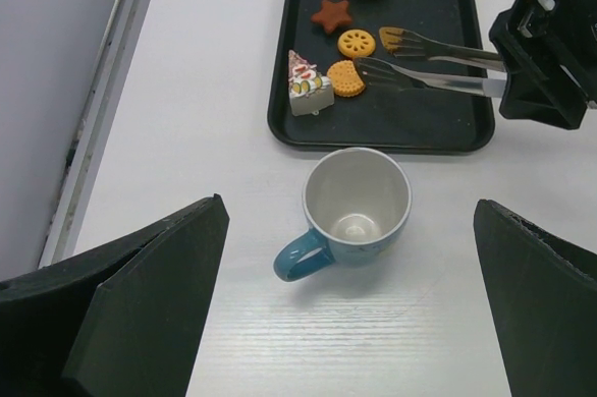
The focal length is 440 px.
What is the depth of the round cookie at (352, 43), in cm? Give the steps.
Actual span ≈ 4.6 cm
Endpoints: (337, 43), (375, 43)
Span in the image = 375 − 337 = 38 px
Distance = focal length × actual span / span in the image = 440 × 4.6 / 38 = 53.3 cm
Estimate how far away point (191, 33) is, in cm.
54.8
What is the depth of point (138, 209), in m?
0.430
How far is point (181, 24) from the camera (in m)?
0.554
